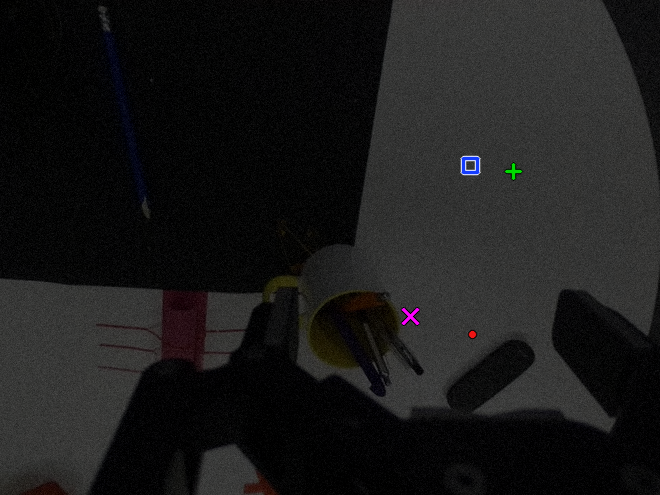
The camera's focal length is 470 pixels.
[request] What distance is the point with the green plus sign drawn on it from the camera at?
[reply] 468 millimetres.
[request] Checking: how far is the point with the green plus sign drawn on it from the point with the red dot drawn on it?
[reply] 192 millimetres.
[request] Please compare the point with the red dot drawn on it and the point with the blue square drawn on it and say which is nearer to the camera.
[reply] The point with the blue square drawn on it.
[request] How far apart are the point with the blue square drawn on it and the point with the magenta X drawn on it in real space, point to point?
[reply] 176 millimetres.
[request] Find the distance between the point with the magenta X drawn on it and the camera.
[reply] 522 millimetres.
